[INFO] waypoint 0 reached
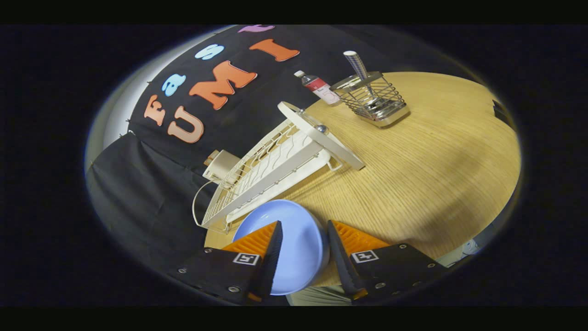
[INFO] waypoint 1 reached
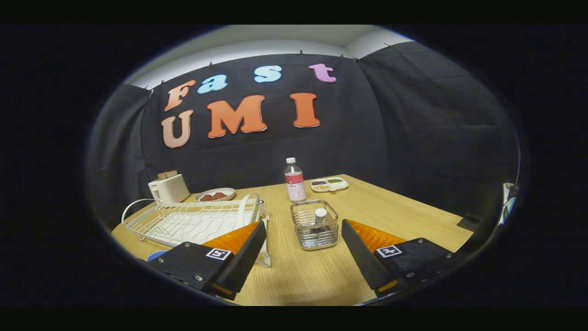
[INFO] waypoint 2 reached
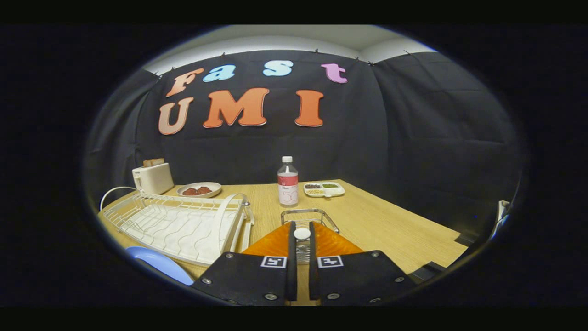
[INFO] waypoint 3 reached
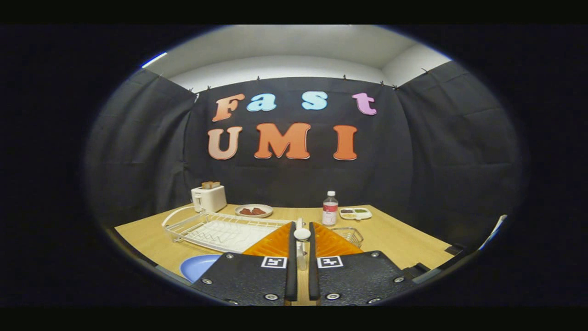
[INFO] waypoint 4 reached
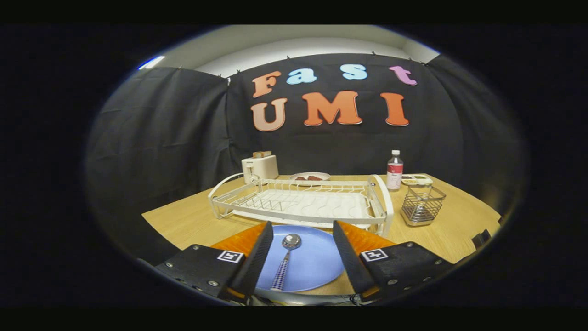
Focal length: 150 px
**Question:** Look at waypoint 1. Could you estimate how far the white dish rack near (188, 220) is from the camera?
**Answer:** Roughly 36.4 centimetres

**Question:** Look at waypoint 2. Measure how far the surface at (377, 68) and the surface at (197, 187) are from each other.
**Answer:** Roughly 137.5 centimetres

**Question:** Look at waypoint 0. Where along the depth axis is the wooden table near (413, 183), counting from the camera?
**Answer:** Roughly 11.0 centimetres

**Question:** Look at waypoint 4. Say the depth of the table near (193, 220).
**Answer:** Roughly 35.9 centimetres

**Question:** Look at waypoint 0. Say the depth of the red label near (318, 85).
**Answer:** Roughly 38.7 centimetres

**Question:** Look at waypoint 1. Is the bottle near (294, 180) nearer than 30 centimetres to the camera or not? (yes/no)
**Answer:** No

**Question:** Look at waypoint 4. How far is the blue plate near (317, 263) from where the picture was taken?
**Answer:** Roughly 19.9 centimetres

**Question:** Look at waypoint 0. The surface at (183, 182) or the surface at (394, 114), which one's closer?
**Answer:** The surface at (394, 114)

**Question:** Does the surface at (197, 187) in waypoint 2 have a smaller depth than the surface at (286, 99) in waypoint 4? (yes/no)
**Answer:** Yes

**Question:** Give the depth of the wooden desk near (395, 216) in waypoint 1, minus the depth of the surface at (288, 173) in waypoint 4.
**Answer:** -66.4 centimetres

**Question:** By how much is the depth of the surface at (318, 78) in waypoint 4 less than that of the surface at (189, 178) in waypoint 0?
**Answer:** 12.2 centimetres

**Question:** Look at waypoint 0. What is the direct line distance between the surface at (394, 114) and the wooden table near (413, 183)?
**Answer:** Roughly 11.8 centimetres

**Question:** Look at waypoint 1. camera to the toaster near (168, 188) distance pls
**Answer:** Roughly 48.7 centimetres

